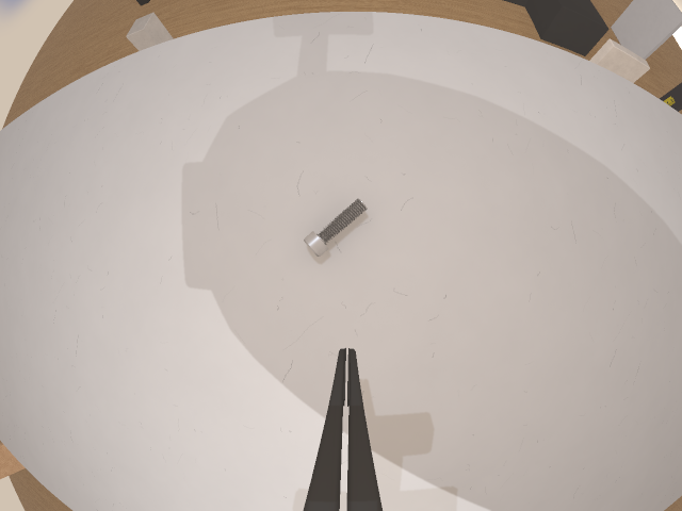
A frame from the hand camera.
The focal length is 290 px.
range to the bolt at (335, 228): 22 cm
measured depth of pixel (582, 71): 24 cm
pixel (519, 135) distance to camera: 23 cm
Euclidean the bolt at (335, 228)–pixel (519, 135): 21 cm
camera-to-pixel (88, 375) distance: 24 cm
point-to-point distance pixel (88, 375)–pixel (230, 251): 26 cm
